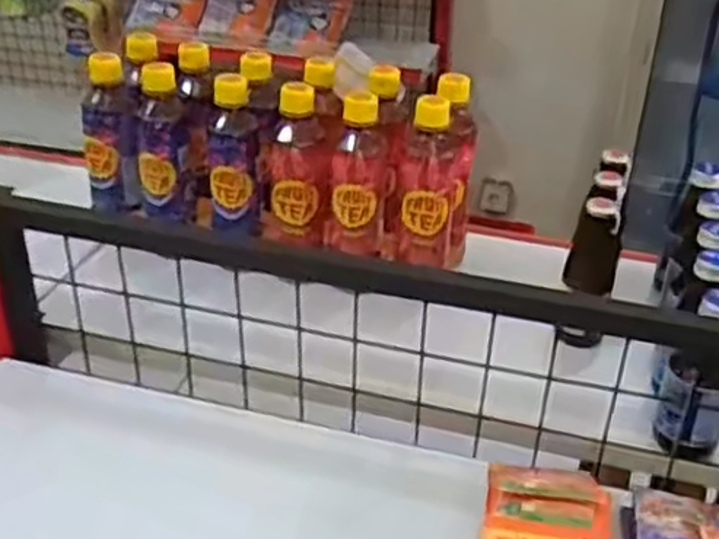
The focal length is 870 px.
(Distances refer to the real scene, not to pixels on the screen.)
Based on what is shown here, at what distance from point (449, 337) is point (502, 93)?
2.023 metres

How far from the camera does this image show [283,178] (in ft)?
2.644

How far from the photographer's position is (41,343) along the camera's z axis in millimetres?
803

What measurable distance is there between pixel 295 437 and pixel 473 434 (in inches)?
6.16

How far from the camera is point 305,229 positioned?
86.0 centimetres

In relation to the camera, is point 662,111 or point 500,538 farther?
point 662,111

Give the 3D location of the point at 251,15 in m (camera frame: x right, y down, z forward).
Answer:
(-0.300, -0.707, 2.412)

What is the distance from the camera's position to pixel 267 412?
74.9 cm

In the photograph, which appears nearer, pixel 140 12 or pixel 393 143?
pixel 393 143

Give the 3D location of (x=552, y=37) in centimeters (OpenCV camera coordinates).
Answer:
(55.7, -67.2, 249.9)

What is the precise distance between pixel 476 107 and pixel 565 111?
0.879 ft

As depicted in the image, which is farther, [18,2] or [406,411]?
[18,2]

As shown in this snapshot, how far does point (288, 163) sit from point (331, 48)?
1737 millimetres

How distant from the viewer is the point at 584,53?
2.532 m

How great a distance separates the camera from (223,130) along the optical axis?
32.99 inches

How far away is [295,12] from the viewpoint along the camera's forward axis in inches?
93.85

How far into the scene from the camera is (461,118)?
2.840 feet

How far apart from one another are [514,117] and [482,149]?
0.135 meters

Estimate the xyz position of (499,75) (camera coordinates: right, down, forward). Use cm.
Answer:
(40.9, -56.9, 252.6)

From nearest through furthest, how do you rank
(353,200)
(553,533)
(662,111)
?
(553,533), (353,200), (662,111)

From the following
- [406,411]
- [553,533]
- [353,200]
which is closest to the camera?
[553,533]

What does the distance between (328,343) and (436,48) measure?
70.80 inches

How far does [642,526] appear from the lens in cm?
58.9
